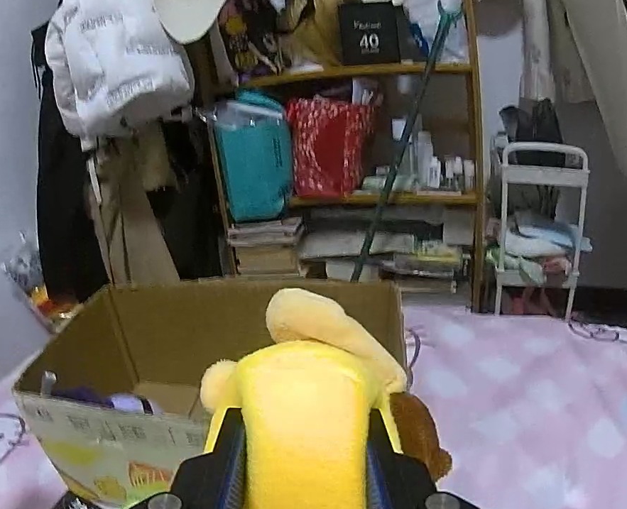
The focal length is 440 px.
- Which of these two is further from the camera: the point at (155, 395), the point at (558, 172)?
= point at (558, 172)
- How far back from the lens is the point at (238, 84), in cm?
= 107.1
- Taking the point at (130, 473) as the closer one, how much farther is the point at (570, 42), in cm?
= 70.1
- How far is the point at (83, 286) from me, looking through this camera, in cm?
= 109.7
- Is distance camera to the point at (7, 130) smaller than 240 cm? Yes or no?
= Yes
